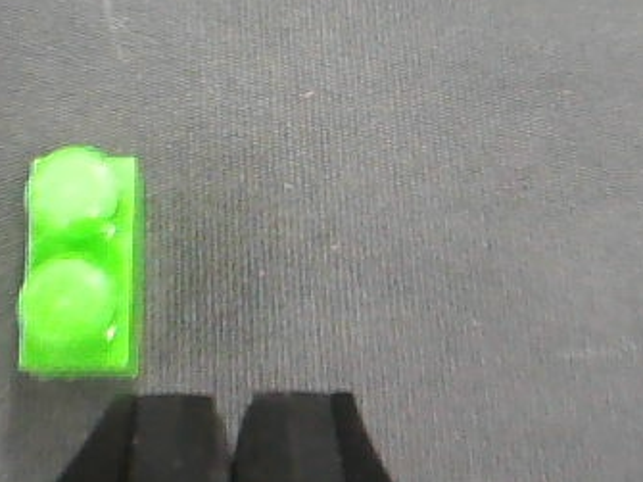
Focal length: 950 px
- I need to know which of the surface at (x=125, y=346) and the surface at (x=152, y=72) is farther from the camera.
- Farther: the surface at (x=152, y=72)
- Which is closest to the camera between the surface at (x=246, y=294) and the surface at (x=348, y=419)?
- The surface at (x=348, y=419), I think.
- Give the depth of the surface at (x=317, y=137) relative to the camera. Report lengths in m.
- About 0.321 m.
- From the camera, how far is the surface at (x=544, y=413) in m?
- I'd estimate 0.307 m.
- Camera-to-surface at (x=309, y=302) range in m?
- I'd say 0.306 m.
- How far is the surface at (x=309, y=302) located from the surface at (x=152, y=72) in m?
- Straight line: 0.096 m.
